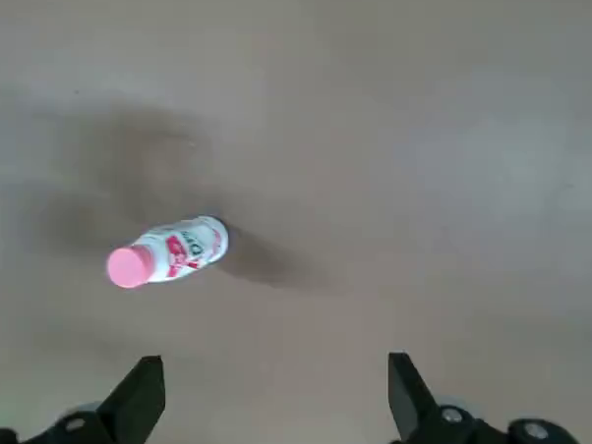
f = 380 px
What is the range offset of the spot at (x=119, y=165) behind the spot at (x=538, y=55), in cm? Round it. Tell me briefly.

By about 11 cm.

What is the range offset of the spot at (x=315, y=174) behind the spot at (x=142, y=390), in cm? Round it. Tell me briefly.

By about 40 cm.

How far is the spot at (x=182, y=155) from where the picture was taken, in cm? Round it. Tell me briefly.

Maybe 55 cm.

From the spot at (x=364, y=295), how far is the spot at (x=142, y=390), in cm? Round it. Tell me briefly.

About 43 cm apart.

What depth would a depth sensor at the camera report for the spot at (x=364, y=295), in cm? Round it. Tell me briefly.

It's 52 cm away.

